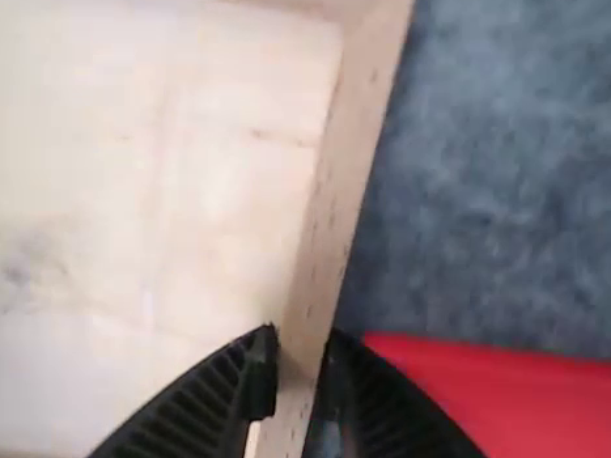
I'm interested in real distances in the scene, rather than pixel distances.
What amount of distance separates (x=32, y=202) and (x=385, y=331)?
73mm

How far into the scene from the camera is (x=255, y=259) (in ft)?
0.378

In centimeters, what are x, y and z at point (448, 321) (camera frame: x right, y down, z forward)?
(3.0, 1.9, 12.1)

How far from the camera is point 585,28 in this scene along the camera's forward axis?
0.102 m

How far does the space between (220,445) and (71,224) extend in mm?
52

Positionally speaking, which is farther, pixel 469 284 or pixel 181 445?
pixel 469 284

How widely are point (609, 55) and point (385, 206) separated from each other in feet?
0.156

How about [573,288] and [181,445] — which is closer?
[181,445]

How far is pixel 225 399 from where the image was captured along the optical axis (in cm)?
10.0

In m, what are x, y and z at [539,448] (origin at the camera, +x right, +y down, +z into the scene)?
(0.050, 0.047, 0.122)

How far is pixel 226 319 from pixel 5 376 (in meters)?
0.049

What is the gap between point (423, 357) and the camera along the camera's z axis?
118mm

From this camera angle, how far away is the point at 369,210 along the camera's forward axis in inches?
4.52

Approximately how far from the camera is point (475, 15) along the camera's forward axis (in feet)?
0.338

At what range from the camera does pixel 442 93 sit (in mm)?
107

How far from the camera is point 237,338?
0.114 m
